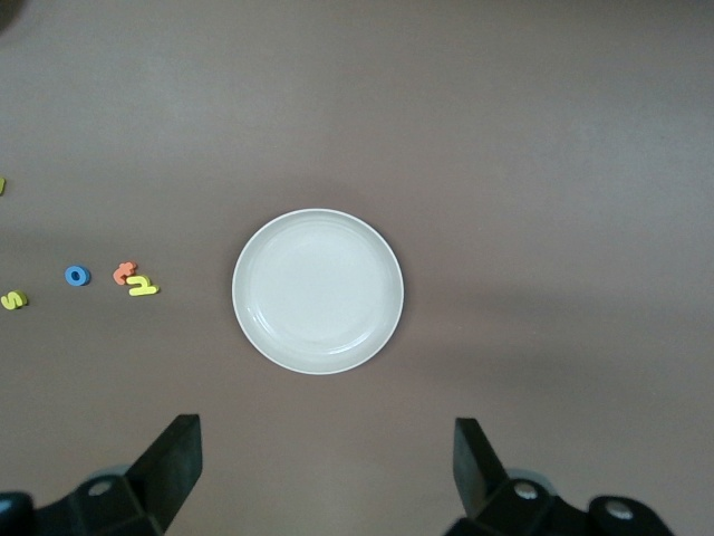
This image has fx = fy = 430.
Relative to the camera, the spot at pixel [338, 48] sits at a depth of 0.473 m.
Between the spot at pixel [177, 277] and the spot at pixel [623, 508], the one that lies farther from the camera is the spot at pixel [177, 277].
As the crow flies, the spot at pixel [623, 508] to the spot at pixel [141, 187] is 0.538 m.
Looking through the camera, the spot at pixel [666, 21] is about 0.465 m away.
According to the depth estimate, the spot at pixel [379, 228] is 0.510 m from the camera.
